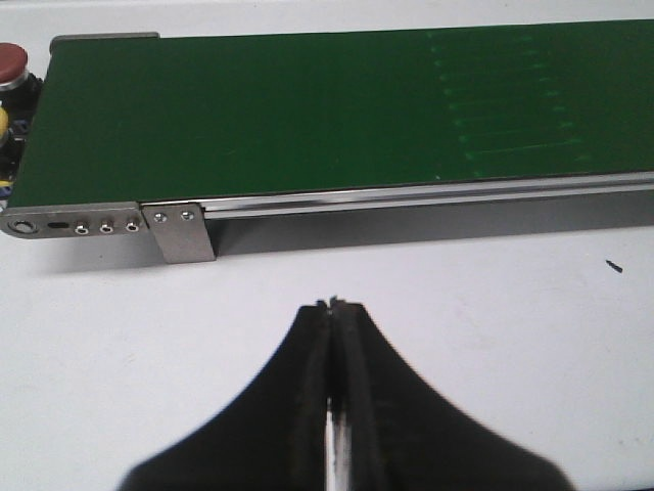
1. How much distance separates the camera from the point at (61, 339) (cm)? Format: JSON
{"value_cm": 32.0}
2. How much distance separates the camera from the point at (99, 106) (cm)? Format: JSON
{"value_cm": 33.7}
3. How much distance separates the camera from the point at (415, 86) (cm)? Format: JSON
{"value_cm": 35.7}
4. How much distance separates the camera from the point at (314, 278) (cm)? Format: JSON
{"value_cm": 35.1}
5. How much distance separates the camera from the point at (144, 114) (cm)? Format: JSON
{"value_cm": 33.5}
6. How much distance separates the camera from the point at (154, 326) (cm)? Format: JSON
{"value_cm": 32.7}
